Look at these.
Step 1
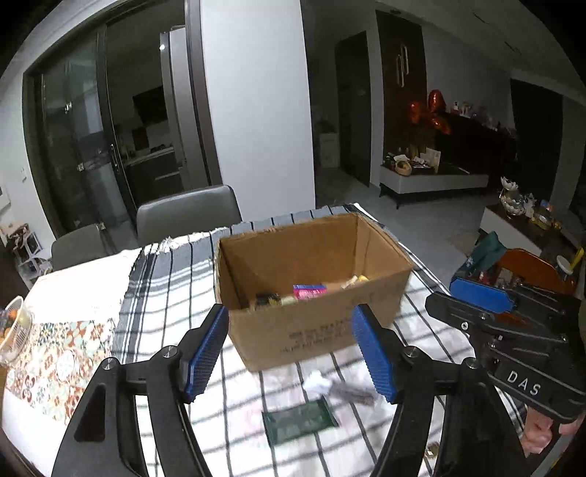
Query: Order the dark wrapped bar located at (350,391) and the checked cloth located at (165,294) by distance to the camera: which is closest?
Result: It's the dark wrapped bar.
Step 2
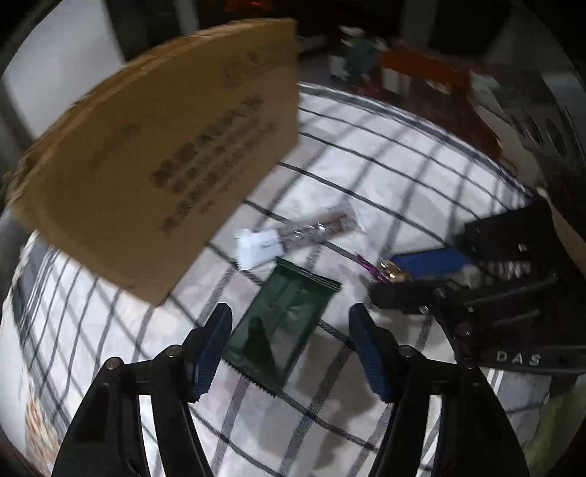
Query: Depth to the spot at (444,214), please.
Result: Roughly 19.1 cm.
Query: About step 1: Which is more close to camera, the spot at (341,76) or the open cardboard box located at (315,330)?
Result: The closer one is the open cardboard box located at (315,330).
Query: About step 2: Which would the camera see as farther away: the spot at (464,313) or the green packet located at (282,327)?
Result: I'd go with the green packet located at (282,327).
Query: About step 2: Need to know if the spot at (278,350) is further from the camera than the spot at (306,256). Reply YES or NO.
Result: NO.
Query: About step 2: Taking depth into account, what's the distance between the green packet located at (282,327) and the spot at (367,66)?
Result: Around 54.4 cm.
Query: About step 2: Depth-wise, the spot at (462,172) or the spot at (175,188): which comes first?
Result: The spot at (175,188) is closer.
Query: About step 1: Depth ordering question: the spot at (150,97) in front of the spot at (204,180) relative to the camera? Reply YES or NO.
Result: NO.
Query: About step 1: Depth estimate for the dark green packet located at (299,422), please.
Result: It's about 22.5 cm away.
